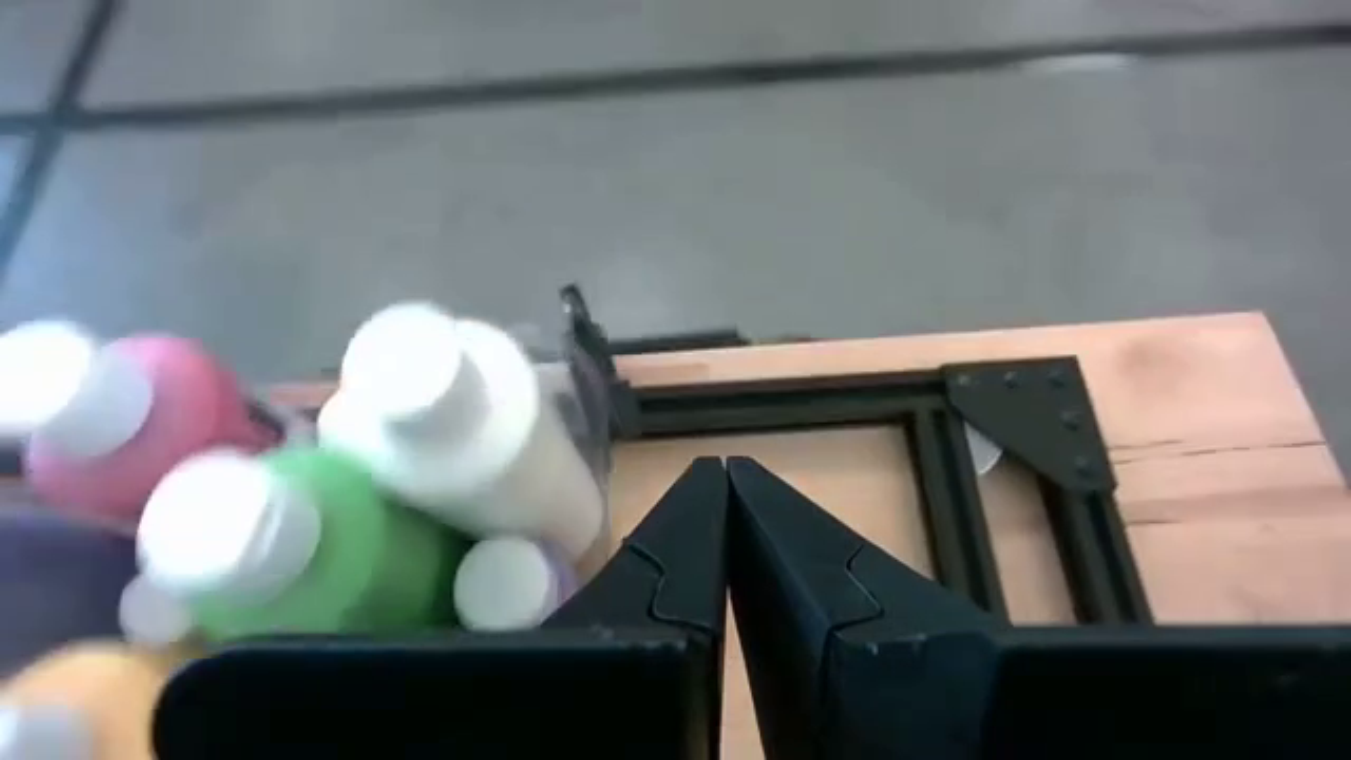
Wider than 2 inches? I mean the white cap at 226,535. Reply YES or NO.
NO

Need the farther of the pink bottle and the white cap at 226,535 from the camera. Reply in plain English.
Probably the pink bottle.

